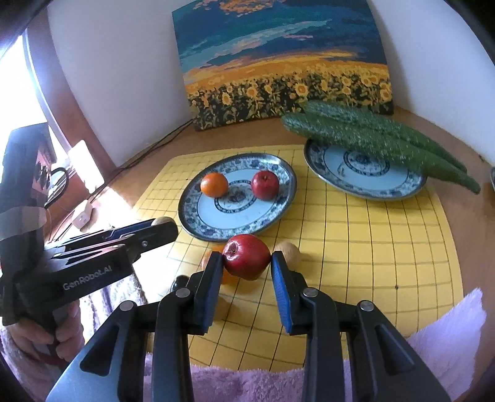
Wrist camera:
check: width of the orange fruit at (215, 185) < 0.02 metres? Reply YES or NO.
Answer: NO
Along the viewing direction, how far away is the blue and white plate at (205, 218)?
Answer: 0.222 metres
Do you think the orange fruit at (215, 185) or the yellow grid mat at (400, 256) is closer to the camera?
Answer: The yellow grid mat
